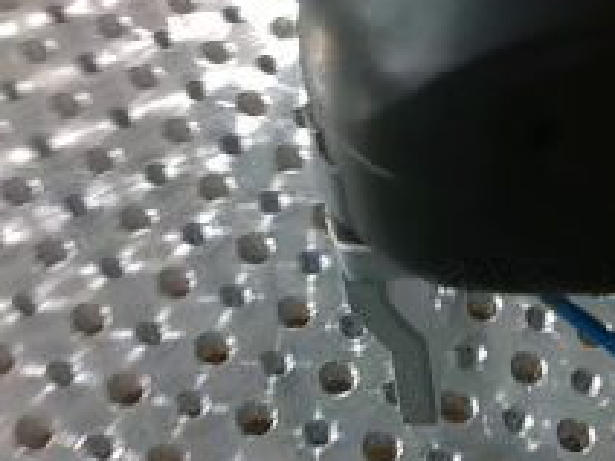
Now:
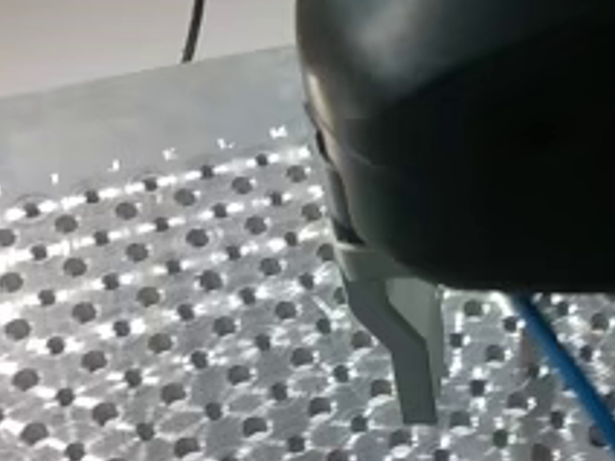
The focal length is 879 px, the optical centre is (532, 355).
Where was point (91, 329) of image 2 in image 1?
out of view
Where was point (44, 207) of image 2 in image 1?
out of view
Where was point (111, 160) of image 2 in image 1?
out of view
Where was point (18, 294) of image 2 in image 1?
out of view
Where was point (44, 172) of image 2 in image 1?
out of view
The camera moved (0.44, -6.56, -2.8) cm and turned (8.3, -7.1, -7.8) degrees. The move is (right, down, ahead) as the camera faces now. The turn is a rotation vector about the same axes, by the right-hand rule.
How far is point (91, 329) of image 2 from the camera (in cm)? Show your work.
Same point in image 1: out of view, so can't triangulate
Estimated depth ≈ 28.6 cm
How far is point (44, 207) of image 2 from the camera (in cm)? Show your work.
Same point in image 1: out of view, so can't triangulate
Estimated depth ≈ 31.1 cm
